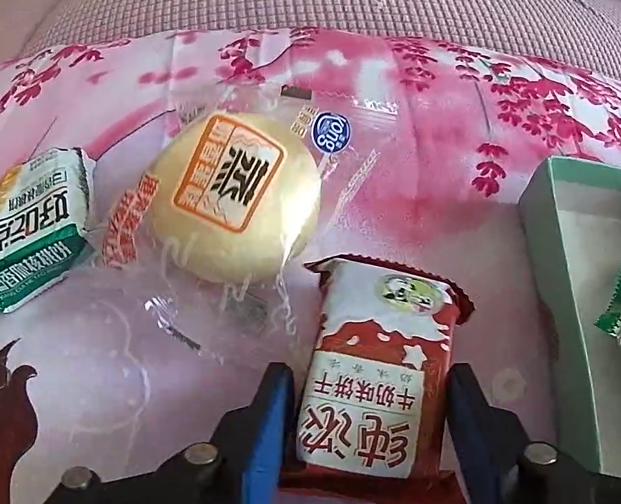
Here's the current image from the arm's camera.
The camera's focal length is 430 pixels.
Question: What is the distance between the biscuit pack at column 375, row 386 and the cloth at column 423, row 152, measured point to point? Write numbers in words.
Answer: twelve centimetres

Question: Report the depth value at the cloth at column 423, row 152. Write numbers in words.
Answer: eighteen centimetres

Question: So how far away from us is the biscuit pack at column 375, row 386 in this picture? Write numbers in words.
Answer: eleven centimetres

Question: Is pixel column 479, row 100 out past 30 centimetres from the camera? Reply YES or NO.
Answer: NO

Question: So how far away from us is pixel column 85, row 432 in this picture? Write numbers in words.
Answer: twelve centimetres

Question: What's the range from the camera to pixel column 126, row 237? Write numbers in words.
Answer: twelve centimetres

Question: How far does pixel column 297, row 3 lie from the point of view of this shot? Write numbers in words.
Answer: twenty-six centimetres

